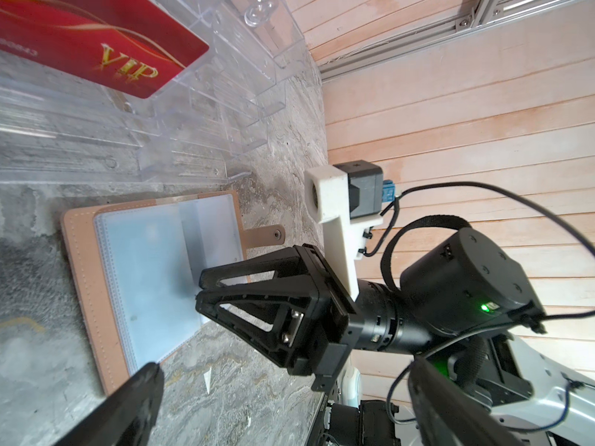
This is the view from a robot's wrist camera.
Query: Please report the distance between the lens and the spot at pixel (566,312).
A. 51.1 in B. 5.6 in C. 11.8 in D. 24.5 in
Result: D
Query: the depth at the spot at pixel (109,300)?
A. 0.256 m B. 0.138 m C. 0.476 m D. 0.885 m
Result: B
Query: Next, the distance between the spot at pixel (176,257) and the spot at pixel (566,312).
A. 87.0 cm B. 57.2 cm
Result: A
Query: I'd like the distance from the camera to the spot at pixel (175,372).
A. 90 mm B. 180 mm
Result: B
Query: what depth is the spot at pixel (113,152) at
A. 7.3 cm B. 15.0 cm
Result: B
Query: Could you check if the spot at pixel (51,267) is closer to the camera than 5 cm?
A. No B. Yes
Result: A
